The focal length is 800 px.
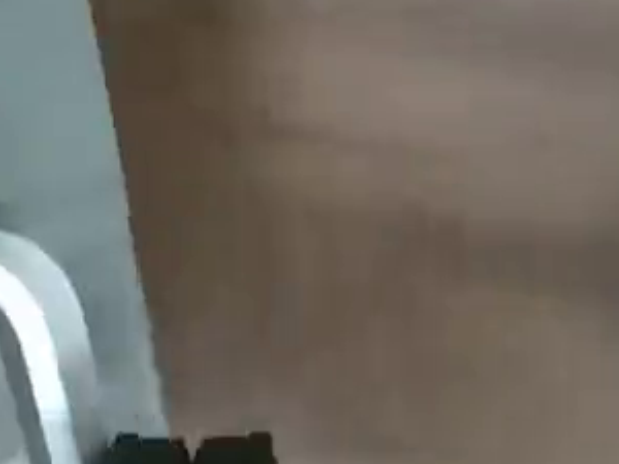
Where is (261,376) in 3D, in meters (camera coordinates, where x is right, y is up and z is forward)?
(-0.029, -0.083, 0.462)

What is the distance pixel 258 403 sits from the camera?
1.541ft

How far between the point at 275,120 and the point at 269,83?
1.9cm

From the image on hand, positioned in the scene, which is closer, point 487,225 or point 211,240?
point 487,225

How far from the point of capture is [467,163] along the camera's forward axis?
381 mm

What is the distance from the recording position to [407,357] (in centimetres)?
43.0

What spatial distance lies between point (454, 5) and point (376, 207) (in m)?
0.104

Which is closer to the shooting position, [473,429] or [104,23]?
[104,23]

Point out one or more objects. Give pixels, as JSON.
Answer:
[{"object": "white handle", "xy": [3, 322]}]

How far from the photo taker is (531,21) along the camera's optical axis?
0.349 m

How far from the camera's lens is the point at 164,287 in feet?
1.496

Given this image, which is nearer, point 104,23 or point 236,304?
point 104,23

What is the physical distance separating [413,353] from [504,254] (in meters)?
0.075

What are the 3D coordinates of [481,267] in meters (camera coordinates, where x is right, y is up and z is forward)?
(0.083, -0.017, 0.399)

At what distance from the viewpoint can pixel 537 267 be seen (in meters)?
0.392

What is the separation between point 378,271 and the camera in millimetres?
415

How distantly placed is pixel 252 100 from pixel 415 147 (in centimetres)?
8.3

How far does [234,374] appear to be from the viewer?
0.466 m
